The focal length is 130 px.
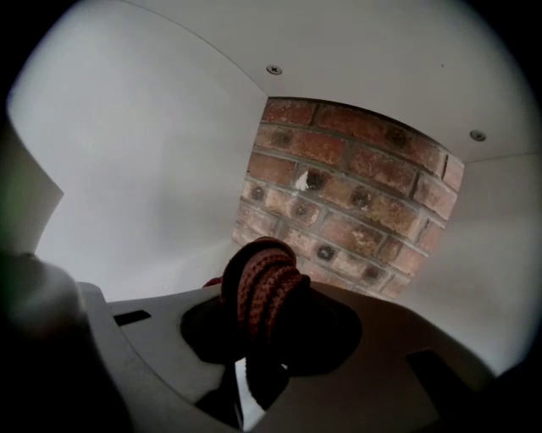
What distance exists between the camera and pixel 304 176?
220 millimetres

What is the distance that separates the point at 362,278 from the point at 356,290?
1.24 inches

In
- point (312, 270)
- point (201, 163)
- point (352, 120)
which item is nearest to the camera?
point (201, 163)

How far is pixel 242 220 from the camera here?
11.98 inches

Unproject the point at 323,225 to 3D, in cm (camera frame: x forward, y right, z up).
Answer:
(22.0, 9.3, -1.9)

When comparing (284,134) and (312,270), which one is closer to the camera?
(284,134)

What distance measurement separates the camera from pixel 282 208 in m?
0.251

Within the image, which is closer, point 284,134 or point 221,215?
point 221,215

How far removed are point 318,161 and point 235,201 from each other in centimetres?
15.2

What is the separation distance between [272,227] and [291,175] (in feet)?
0.370

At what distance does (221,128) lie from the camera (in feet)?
0.358

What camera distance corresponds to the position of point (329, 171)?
199 millimetres

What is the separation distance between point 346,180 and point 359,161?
38 millimetres

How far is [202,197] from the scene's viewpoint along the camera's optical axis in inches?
5.23

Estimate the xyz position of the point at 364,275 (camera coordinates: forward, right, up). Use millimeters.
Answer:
(199, 175, -115)

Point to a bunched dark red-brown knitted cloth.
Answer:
[263,288]

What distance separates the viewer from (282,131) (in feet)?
0.720

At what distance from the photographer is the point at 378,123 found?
0.142 metres
